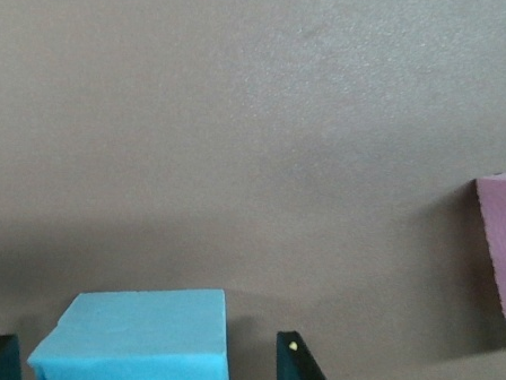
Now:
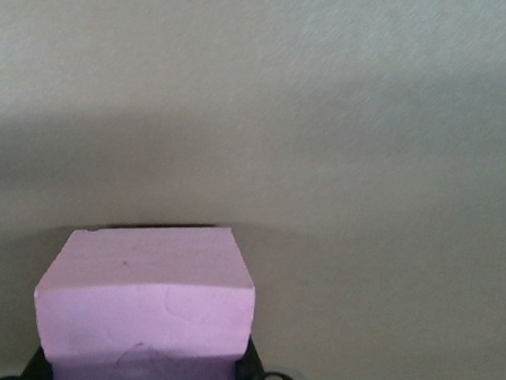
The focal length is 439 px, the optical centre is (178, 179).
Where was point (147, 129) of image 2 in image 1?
[112, 16]
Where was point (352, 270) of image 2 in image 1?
[350, 131]
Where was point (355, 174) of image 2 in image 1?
[329, 26]
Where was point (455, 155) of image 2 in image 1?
out of view
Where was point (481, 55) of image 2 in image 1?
out of view
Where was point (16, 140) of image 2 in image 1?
out of view
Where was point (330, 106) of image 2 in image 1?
out of view
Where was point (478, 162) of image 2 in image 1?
out of view
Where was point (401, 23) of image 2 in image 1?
out of view
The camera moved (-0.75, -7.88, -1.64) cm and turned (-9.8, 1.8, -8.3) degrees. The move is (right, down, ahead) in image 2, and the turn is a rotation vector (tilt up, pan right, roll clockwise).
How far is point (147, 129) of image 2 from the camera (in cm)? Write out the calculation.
In image 1: (112, 16)
Lens distortion: small
Without the rotation = (112, 16) rotated by (9.8, -1.8, 8.3) degrees = (124, -87)
Parallax in y = -87 - 129 = -216 px
Pixels from centre = -87 - 179 = -266 px
Depth = (focal length × move down - pixels from centre × move ahead) / parallax = (439 × (-7.88) - (-266) × (-1.64)) / (-216) = (-3459.32 - 436.24) / (-216) = -3895.56 / (-216) = 18.0 cm
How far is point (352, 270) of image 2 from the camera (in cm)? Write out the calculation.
In image 1: (350, 131)
Lens distortion: small
Without the rotation = (350, 131) rotated by (9.8, -1.8, 8.3) degrees = (350, 79)
Parallax in y = 79 - 270 = -191 px
Pixels from centre = 79 - 179 = -100 px
Depth = (focal length × move down - pixels from centre × move ahead) / parallax = (439 × (-7.88) - (-100) × (-1.64)) / (-191) = (-3459.32 - 164) / (-191) = -3623.32 / (-191) = 19.0 cm
